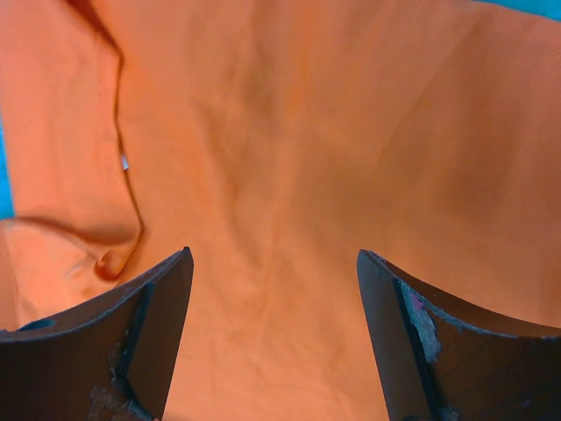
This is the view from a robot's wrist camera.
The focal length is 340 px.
Would moving the gripper 20 cm in its pointing direction leave it still before the small white tag at (124, 162)?
a. No
b. Yes
Answer: a. No
How far left or right should I steer the arm to line up with the small white tag at (124, 162)?
a. right by 11 cm
b. left by 11 cm
Answer: b. left by 11 cm
